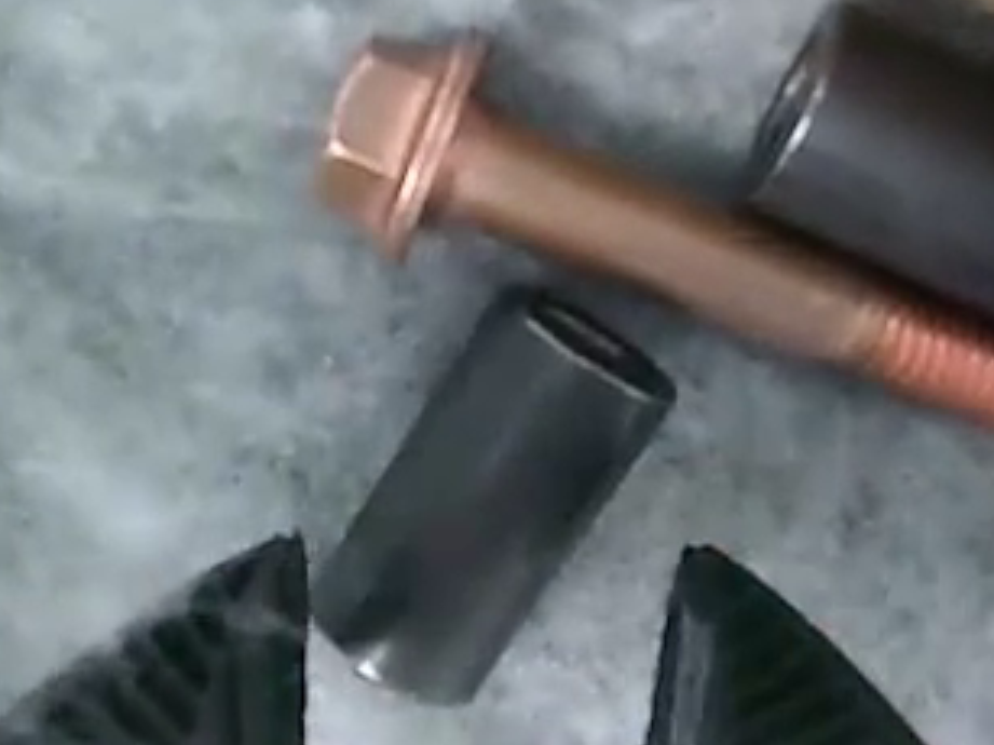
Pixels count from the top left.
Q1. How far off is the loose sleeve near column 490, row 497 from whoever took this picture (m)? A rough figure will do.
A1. 0.12 metres

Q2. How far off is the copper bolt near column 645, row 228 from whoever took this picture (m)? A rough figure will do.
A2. 0.12 metres

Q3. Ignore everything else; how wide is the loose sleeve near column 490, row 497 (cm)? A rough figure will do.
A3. 2 centimetres

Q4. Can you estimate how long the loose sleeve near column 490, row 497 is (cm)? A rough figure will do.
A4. 4 centimetres

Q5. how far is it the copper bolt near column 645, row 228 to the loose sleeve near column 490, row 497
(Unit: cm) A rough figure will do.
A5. 3 centimetres

